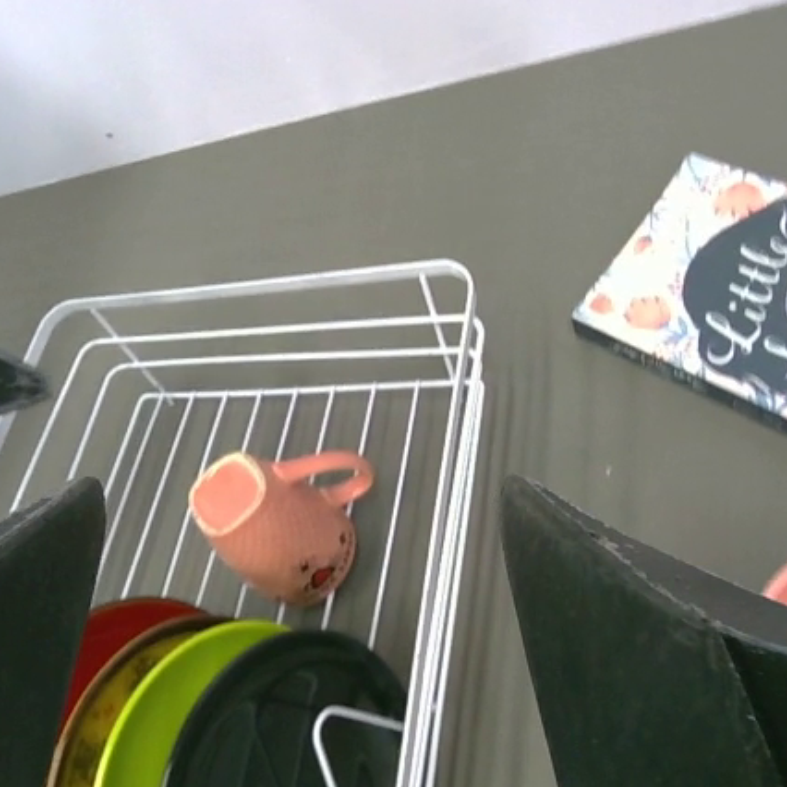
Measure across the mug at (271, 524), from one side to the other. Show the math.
Physical size ≈ 7.4 cm
Opposite edges: (256, 588), (288, 461)
Size in pixels = √((288 − 256)² + (588 − 461)²) = 131 px
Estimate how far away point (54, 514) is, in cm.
12.0
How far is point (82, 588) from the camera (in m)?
0.134
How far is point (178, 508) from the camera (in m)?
0.521
